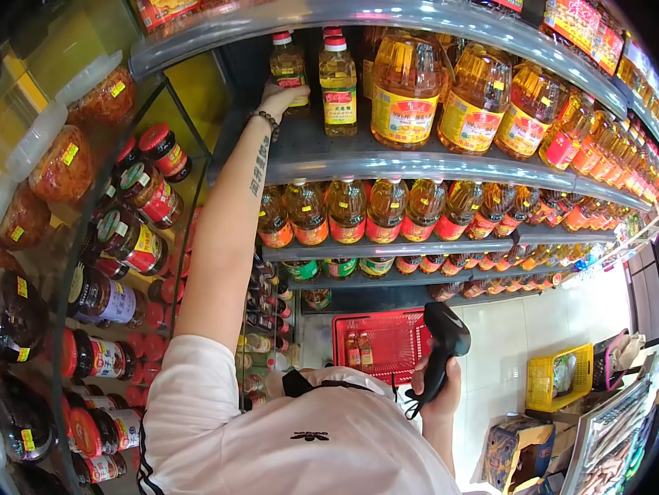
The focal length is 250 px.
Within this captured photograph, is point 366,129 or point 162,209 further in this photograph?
point 366,129

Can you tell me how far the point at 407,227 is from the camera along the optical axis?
2.433 ft

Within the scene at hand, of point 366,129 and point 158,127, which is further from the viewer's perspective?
point 366,129

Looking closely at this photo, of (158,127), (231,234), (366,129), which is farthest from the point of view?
(366,129)

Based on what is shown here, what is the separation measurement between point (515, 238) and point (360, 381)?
2.411ft

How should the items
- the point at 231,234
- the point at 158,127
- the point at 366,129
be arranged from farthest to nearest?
1. the point at 366,129
2. the point at 158,127
3. the point at 231,234

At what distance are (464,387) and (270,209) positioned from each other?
1740mm

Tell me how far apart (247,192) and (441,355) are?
1.241 ft

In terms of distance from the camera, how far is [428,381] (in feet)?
1.140

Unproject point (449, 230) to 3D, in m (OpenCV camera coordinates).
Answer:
(0.376, -0.057, 0.732)

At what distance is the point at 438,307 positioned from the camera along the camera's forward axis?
365 mm

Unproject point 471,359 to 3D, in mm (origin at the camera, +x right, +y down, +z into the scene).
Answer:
(1025, 778, 1474)

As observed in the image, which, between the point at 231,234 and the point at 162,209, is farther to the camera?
the point at 162,209

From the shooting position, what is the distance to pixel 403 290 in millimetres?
1627

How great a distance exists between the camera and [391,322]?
52.24 inches

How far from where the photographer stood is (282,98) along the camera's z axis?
406mm

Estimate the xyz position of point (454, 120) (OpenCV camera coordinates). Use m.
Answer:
(0.226, -0.228, 0.373)

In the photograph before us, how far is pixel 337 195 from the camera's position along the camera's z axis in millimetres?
604

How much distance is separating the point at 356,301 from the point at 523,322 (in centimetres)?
142.5

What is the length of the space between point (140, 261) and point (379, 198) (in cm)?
52.4

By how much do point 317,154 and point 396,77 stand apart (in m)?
0.244

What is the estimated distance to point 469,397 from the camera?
139.2cm

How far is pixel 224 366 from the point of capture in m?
0.226
